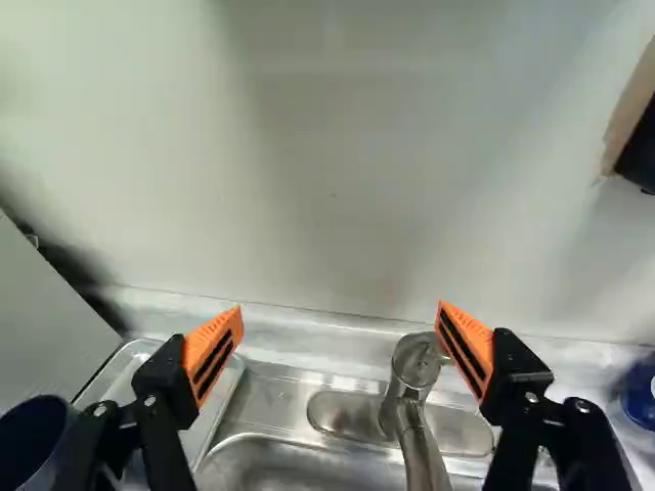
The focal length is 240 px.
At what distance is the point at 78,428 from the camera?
9.2 centimetres

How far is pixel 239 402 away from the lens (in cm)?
38.2

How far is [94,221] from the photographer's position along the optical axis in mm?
354

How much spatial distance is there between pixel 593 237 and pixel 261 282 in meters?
0.410

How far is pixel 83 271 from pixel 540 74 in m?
0.692

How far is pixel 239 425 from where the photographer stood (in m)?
0.360

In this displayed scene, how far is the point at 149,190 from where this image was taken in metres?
0.302

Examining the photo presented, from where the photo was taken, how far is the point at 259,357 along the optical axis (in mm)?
439

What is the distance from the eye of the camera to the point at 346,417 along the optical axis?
358 millimetres

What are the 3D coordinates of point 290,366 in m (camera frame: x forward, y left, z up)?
(0.427, 0.082, -0.195)

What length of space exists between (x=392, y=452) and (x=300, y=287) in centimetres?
25.6

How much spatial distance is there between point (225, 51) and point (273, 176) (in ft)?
0.354

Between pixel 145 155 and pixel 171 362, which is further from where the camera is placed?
pixel 145 155

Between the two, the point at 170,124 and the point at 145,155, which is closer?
the point at 170,124

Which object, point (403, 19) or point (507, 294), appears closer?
point (403, 19)

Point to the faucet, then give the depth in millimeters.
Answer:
(415, 394), 252 millimeters

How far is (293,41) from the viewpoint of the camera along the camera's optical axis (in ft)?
0.619

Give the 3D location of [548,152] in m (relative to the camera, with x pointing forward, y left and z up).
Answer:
(0.208, -0.182, 0.088)
